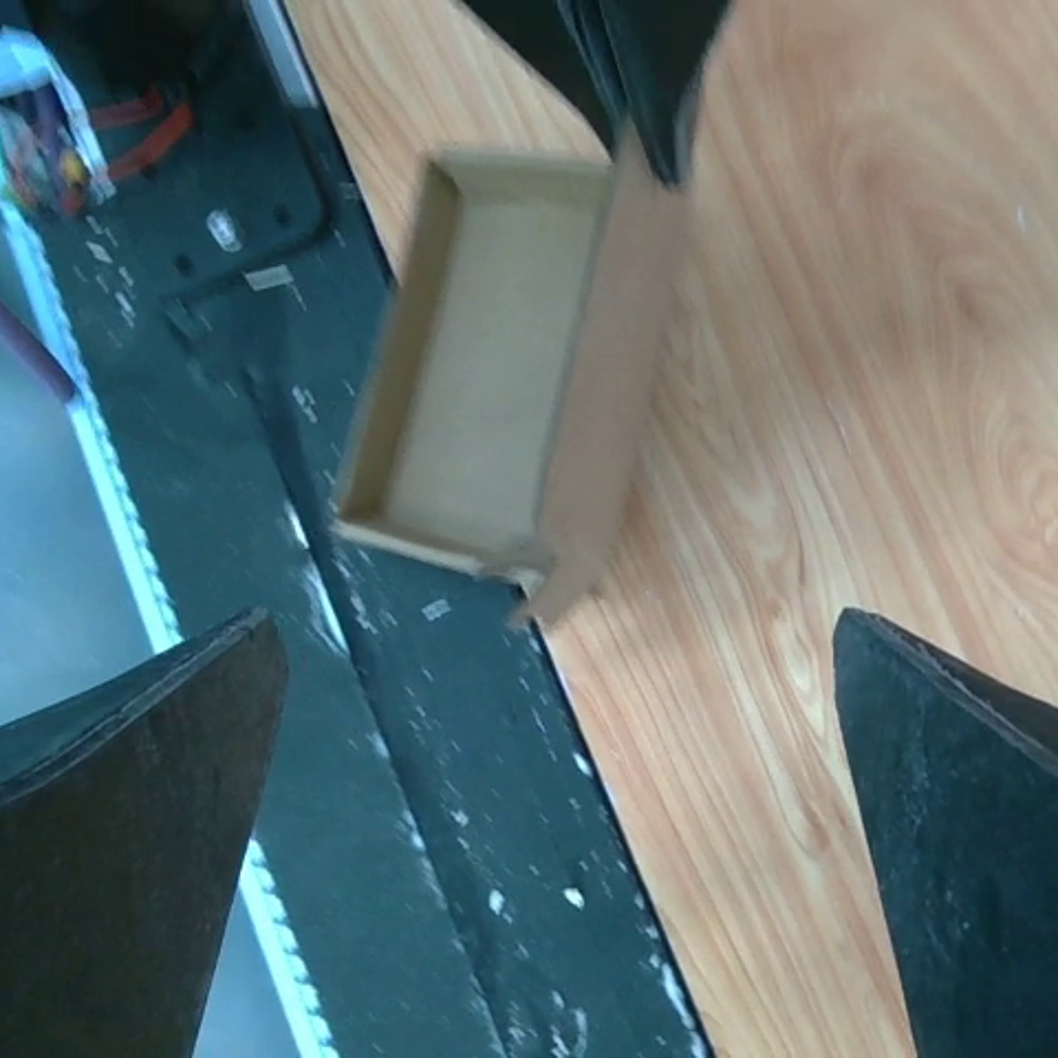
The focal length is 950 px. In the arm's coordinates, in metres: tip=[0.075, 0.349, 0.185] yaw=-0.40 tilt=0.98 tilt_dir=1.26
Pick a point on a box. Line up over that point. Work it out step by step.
Box: pixel (505, 413)
Where the gripper would land: (612, 624)
Offset right in the image ~ -0.034 m
Offset up in the image ~ 0.070 m
Image right, in the arm's axes = (cos(yaw), sin(yaw)) = (cos(-0.40), sin(-0.40)) = (0.921, -0.389)
Image up, in the arm's axes = (-sin(yaw), cos(yaw)) = (0.389, 0.921)
Move = offset right * image right + offset up * image up = -0.034 * (0.921, -0.389) + 0.070 * (0.389, 0.921) = (-0.004, 0.078) m
Target = tip + move = (0.075, 0.349) + (-0.004, 0.078) = (0.071, 0.427) m
Length of the move = sqrt((-0.004)**2 + 0.078**2) = 0.078 m
Lined up to begin with (within 0.02 m)? 0.078 >= 0.02, so no
